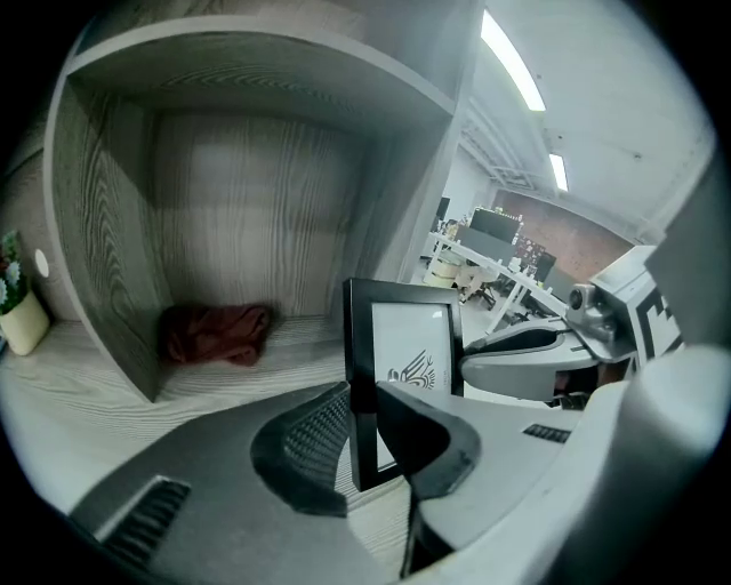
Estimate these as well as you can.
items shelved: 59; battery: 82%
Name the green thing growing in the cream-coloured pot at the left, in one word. Plant
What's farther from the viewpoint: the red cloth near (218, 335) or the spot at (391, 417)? red cloth near (218, 335)
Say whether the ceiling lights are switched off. No, they are on.
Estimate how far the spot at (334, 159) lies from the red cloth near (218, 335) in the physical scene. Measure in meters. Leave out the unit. 0.251
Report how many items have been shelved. 59 items
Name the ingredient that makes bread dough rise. Yeast
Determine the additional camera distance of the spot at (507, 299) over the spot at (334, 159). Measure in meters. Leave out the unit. 1.372
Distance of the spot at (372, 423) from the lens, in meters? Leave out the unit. 0.104
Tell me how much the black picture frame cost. I can't tell the frame's price from a photo.
